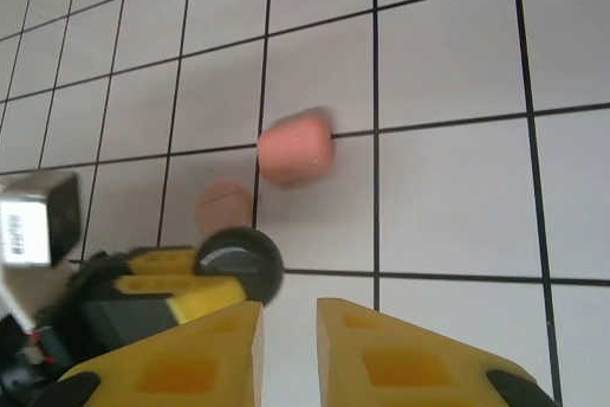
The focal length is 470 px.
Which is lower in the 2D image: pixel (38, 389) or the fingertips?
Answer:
Pixel (38, 389)
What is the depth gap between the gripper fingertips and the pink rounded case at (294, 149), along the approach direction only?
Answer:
9.5 in
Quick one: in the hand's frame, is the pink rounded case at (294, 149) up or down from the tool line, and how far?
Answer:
Down by 3.2 in
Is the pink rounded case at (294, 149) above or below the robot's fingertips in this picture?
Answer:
Above
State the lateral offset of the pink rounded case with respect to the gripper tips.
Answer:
Right by 0.3 in
